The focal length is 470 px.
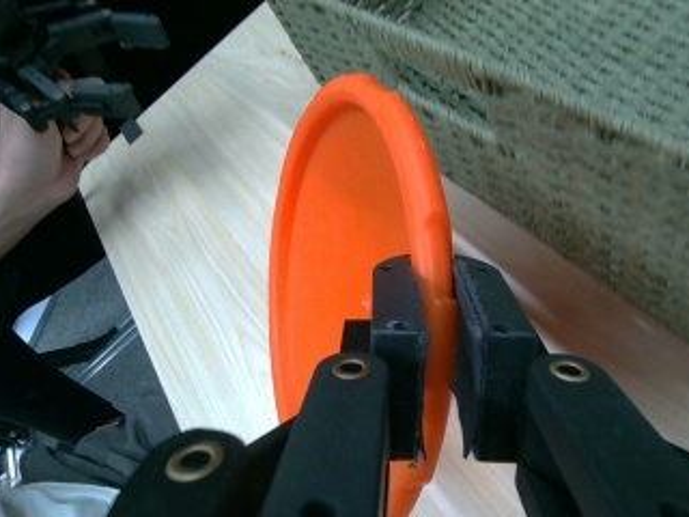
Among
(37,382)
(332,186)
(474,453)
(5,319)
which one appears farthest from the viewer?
(37,382)

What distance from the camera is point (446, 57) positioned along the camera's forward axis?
0.198 metres

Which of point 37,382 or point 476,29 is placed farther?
point 37,382

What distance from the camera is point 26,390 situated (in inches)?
20.92

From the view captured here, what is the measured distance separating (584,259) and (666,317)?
4.6cm

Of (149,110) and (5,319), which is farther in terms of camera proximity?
(149,110)

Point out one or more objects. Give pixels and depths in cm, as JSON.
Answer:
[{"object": "basket", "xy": [659, 138], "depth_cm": 13.3}, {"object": "orange plate", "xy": [349, 227], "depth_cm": 20.7}]

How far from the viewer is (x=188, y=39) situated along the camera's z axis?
636 mm

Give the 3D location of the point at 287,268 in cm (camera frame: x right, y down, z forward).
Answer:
(-2.9, 0.5, 25.1)

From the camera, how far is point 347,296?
0.700ft

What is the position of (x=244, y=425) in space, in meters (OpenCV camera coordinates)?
(-0.062, 0.105, 0.301)

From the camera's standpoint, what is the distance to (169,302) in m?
0.392

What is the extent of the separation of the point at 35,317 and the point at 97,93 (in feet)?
5.648

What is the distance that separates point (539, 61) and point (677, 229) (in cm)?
21.4

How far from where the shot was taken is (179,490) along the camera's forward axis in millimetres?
51

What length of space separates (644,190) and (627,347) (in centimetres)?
9.7

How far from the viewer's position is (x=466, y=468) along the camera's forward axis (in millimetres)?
226

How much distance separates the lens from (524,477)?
69 mm
